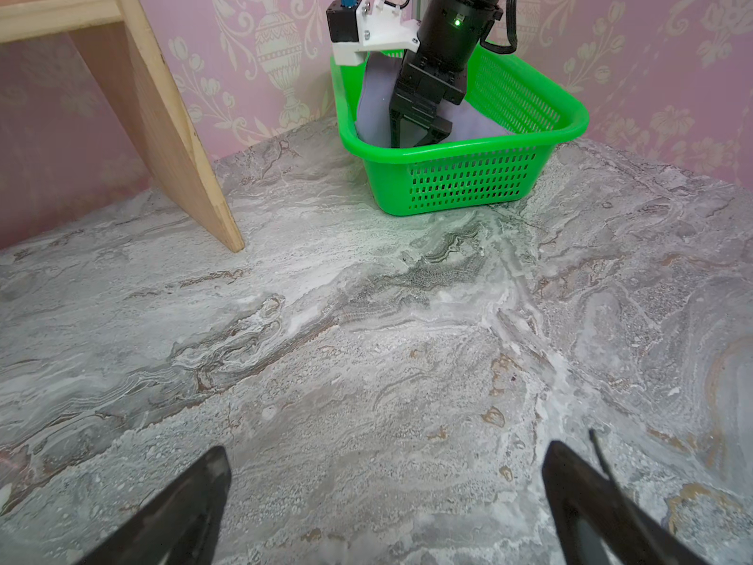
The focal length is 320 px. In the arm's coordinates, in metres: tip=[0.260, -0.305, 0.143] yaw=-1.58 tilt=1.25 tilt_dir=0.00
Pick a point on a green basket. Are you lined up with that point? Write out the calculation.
Green basket: pixel (481, 171)
Where the gripper would land if it went straight down: (390, 537)
Gap right in the image ≈ 0.099 m
Gap up in the image ≈ 0.287 m
Image right, in the arm's axes = (cos(yaw), sin(yaw)) = (cos(-1.58), sin(-1.58)) = (-0.009, -1.000)
Image up, in the arm's axes = (-sin(yaw), cos(yaw)) = (1.000, -0.009)
Move = gap right · image right + gap up · image up = 0.099 · (-0.009, -1.000) + 0.287 · (1.000, -0.009) = (0.286, -0.102) m
Target = tip + move = (0.260, -0.305) + (0.286, -0.102) = (0.546, -0.407) m
Length of the move = √(0.286² + (-0.102)²) = 0.304 m
Lined up (within 0.02 m)? 0.304 ≥ 0.02, so no
